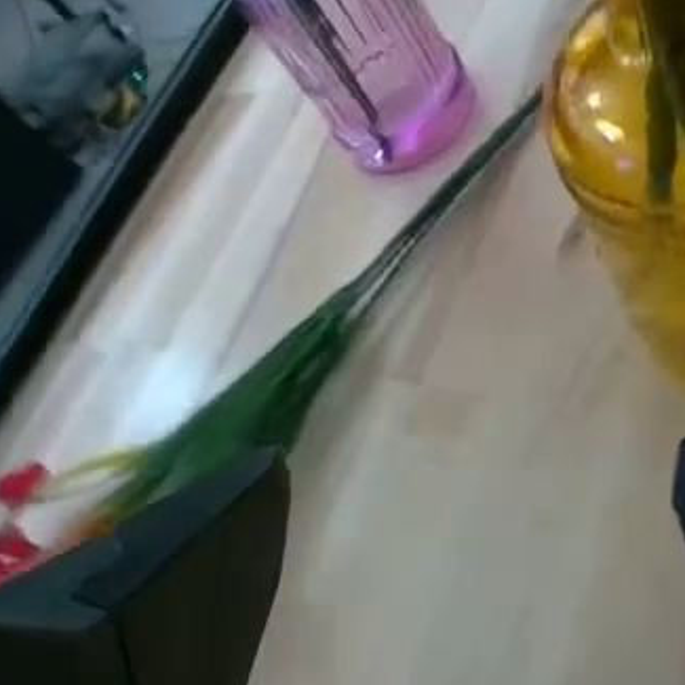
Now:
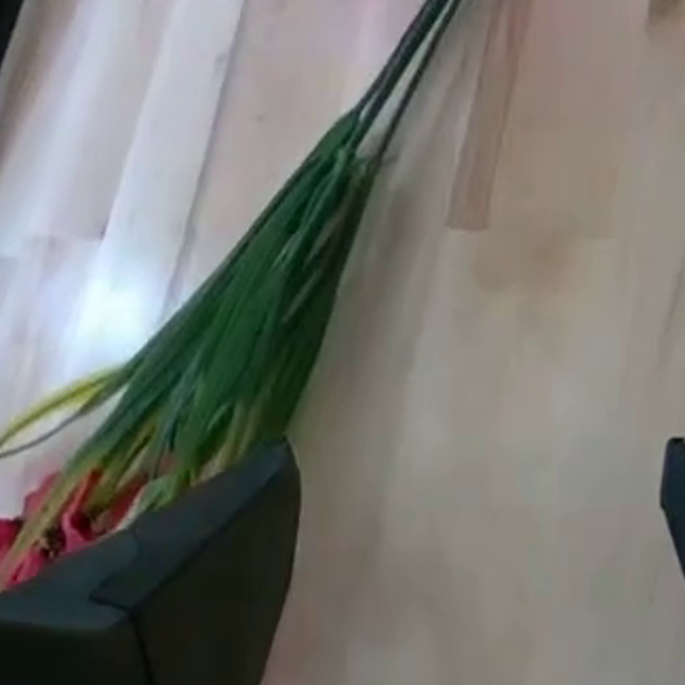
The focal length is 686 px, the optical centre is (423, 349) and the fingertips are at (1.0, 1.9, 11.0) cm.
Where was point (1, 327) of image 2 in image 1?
[80, 402]
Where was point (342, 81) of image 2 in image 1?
[350, 261]
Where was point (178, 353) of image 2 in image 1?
[183, 443]
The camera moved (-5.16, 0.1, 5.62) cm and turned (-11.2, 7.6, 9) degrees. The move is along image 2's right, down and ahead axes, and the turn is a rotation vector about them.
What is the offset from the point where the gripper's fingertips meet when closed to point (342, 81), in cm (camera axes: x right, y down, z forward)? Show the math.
Same point in image 1: (350, 261)
Lens distortion: small
With the camera's turn undone = (350, 261) rotated by (11.2, -7.6, -9) degrees = (226, 137)
Disparity in x = 226 - 342 = -116 px
Pixels from centre = 226 - 423 = -197 px
Depth = (focal length * move right - pixels from centre * move ahead) / disparity = (686 * (-5.16) - (-197) * 5.62) / (-116) = (-3539.76 - (-1107.14)) / (-116) = -2432.62 / (-116) = 21.0 cm
Right of the camera = (x - centre x) * depth / focal length = (342 - 423) * 21.0 / 686 = -2.5 cm
Down from the camera = (y - centre y) * depth / focal length = (81 - 349) * 21.0 / 686 = -8.2 cm
Offset = (right, down, depth) - fingertips = (-2.5, -8.2, 21.0) - (1.0, 1.9, 11.0) = (-3.5, -10.1, 10.0) cm
Would closing now pinch that exact spot? no
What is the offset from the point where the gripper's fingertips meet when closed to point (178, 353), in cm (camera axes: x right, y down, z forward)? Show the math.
Same point in image 1: (183, 443)
Lens distortion: small
With the camera's turn undone = (183, 443) rotated by (11.2, -7.6, -9) degrees = (88, 355)
Disparity in x = 88 - 178 = -90 px
Pixels from centre = 88 - 423 = -335 px
Depth = (focal length * move right - pixels from centre * move ahead) / disparity = (686 * (-5.16) - (-335) * 5.62) / (-90) = (-3539.76 - (-1882.7)) / (-90) = -1657.06 / (-90) = 18.4 cm
Right of the camera = (x - centre x) * depth / focal length = (178 - 423) * 18.4 / 686 = -6.6 cm
Down from the camera = (y - centre y) * depth / focal length = (353 - 349) * 18.4 / 686 = 0.1 cm
Offset = (right, down, depth) - fingertips = (-6.6, 0.1, 18.4) - (1.0, 1.9, 11.0) = (-7.6, -1.8, 7.4) cm
Would closing now pinch that exact spot? no
